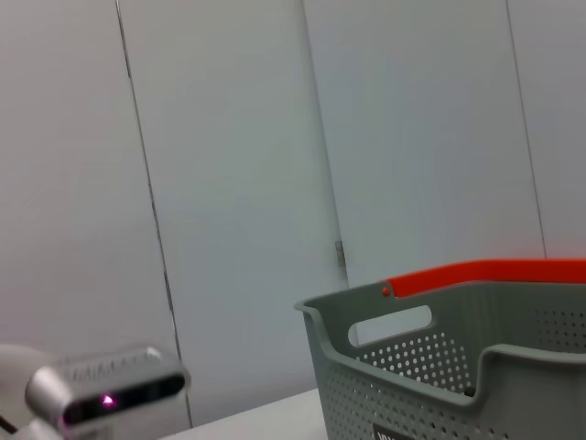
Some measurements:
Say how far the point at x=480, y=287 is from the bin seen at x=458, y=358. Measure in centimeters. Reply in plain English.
Measured in 3D, the distance from the point at x=480, y=287 to the bin seen at x=458, y=358 is 8.6 cm.
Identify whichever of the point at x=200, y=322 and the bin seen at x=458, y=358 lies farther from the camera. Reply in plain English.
As for the point at x=200, y=322 and the bin seen at x=458, y=358, the farther away is the point at x=200, y=322.
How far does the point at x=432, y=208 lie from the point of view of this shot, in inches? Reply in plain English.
Relative to the camera, the point at x=432, y=208 sits at a depth of 29.5 in.
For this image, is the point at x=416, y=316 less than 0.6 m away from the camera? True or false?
False
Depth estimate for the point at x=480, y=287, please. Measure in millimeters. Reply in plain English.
The point at x=480, y=287 sits 642 mm from the camera.
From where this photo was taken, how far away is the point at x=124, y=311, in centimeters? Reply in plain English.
In camera coordinates, the point at x=124, y=311 has a depth of 87.3 cm.
